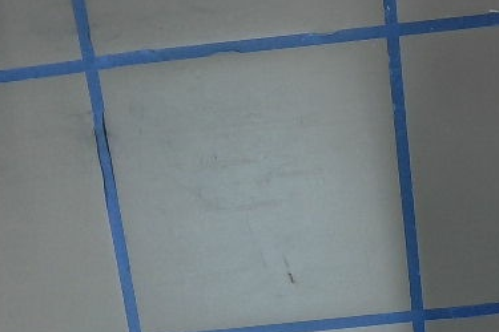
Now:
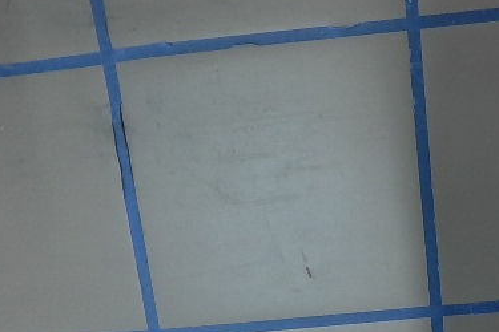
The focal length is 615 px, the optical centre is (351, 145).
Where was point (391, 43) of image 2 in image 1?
[371, 50]
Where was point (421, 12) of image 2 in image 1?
[399, 20]
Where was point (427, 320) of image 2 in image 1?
[409, 325]
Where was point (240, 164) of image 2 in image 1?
[222, 170]
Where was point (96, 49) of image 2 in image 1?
[79, 57]
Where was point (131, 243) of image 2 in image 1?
[113, 250]
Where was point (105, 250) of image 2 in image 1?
[87, 257]
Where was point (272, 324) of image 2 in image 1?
[254, 330]
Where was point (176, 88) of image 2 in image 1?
[158, 95]
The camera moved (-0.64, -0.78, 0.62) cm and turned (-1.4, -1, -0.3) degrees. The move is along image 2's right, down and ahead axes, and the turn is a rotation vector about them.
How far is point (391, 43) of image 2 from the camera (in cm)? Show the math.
Match in image 1: (371, 50)
Lens distortion: small
Corrected for the turn = (371, 50) rotated by (1.4, 1, 0.3) degrees = (382, 35)
Parallax in x = 382 - 391 = -9 px, too small to triangulate
Depth by eye ≈ 47.5 cm
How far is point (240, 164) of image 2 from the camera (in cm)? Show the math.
Match in image 1: (222, 170)
Lens distortion: small
Corrected for the turn = (222, 170) rotated by (1.4, 1, 0.3) degrees = (233, 154)
Parallax in y = 154 - 164 = -10 px
Pixels from centre = 154 - 145 = 9 px
Depth = (focal length · move down - pixels from centre · move ahead) / parallax = (615 · (-0.78) - 9 · 0.62) / (-10) = (-479.7 - 5.58) / (-10) = -485.28 / (-10) = 48.5 cm
